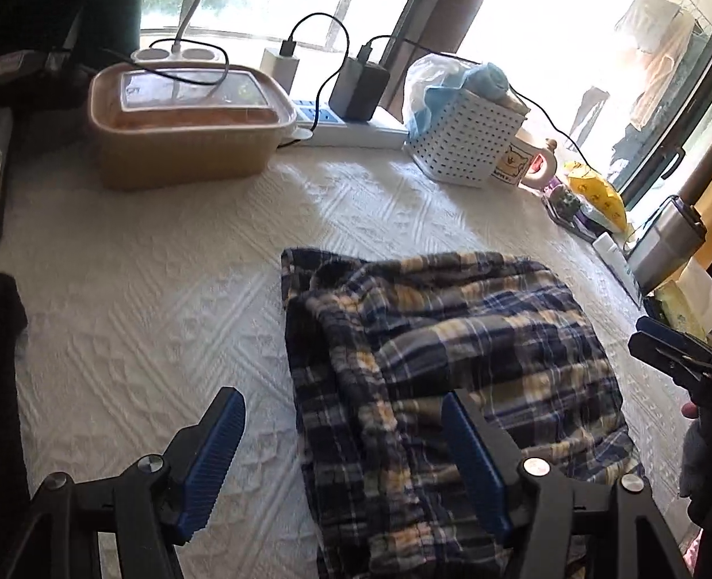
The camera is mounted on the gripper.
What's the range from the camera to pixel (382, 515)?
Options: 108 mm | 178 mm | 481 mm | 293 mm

108 mm

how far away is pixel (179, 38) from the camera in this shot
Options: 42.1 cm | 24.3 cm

24.3 cm

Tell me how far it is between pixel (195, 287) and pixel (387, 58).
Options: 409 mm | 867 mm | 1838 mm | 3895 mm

409 mm

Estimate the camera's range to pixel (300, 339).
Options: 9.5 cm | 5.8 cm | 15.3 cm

15.3 cm

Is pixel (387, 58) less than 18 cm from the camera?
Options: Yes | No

No

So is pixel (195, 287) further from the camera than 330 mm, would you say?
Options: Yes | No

No

